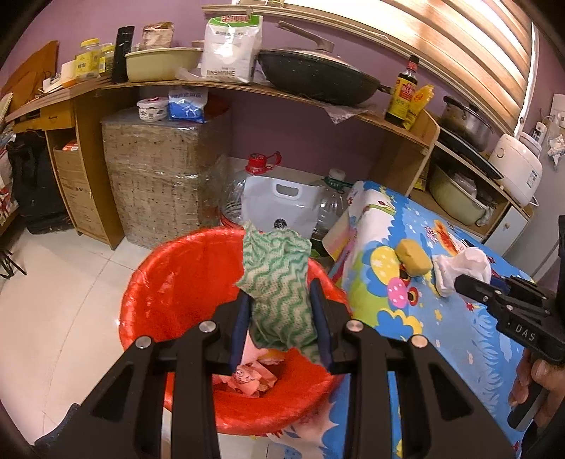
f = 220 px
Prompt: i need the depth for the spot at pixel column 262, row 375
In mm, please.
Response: 336

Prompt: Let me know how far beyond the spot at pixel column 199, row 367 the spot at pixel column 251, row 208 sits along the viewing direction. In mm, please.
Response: 626

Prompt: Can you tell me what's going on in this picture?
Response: A black gripper holds a crumpled green-and-white patterned cloth above a red tub, next to a table with a colourful blue cover in a room with cluttered wooden shelves.

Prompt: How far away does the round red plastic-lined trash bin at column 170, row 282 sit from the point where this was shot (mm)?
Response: 264

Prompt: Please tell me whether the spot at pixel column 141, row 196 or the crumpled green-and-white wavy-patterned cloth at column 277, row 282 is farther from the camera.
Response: spot at pixel column 141, row 196

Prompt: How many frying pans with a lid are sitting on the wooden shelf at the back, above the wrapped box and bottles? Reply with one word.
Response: One

